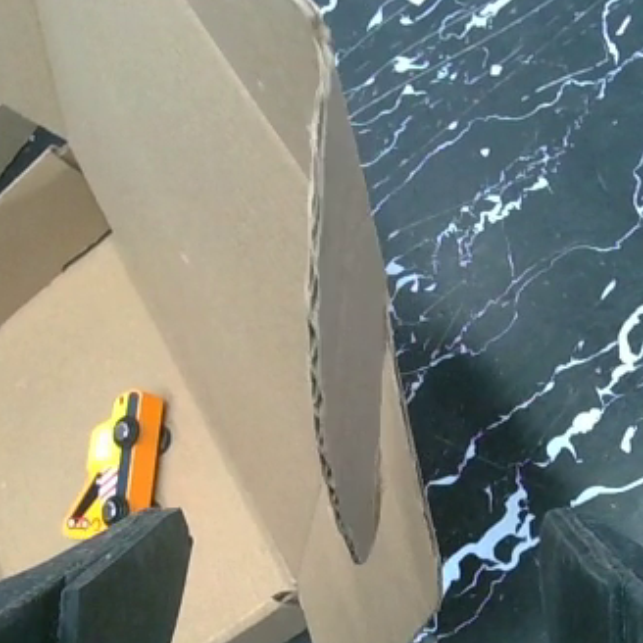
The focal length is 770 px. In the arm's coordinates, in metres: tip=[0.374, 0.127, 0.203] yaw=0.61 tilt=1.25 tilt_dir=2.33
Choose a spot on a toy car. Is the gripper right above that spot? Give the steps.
Toy car: at (126, 444)
Spot straight below the gripper: (554, 620)
Gap right in the image: about -0.202 m
Gap up in the image: about 0.093 m
Image right, in the arm's axes = (cos(yaw), sin(yaw)) = (cos(0.61), sin(0.61)) = (0.820, 0.573)
Image up, in the arm's axes = (-sin(yaw), cos(yaw)) = (-0.573, 0.820)
Move = gap right * image right + gap up * image up = -0.202 * (0.820, 0.573) + 0.093 * (-0.573, 0.820) = (-0.219, -0.039) m
New position = tip + move = (0.374, 0.127) + (-0.219, -0.039) = (0.155, 0.088) m
Distance to move = sqrt((-0.219)^2 + (-0.039)^2) = 0.222 m
Lined up (within 0.02 m)? 0.222 >= 0.02, so no
